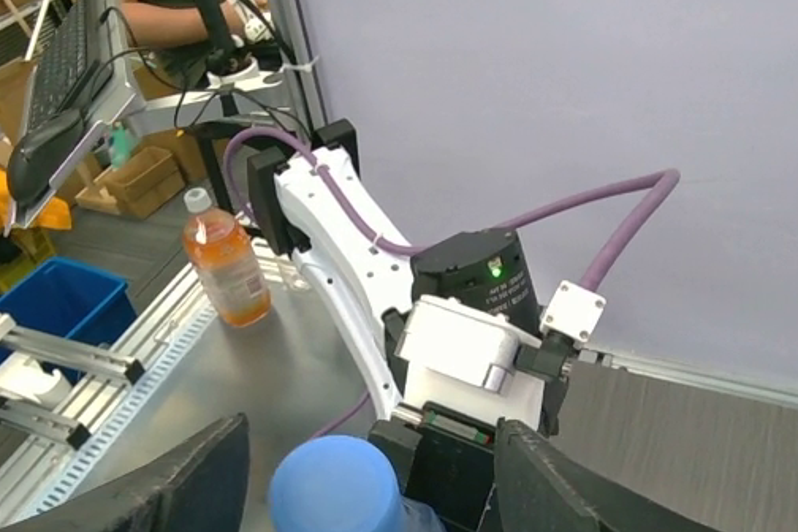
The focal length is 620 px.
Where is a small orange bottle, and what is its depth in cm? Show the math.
Position in the image: (217, 244)
Edge pixels: (190, 190), (255, 320)
Size in the image = √((255 − 190)² + (320 − 190)²) = 145 px
Actual size ≈ 20.2 cm
Depth = focal length × actual size ÷ size in the image = 620 × 20.2 ÷ 145 = 86.4 cm
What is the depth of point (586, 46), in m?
0.578
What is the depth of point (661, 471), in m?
0.661
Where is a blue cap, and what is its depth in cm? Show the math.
Position in the image: (334, 490)
Edge pixels: (274, 526), (399, 493)
Size in the image = √((399 − 274)² + (526 − 493)²) = 129 px
Actual size ≈ 3.0 cm
Depth = focal length × actual size ÷ size in the image = 620 × 3.0 ÷ 129 = 14.4 cm
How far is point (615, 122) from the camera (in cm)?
61.8
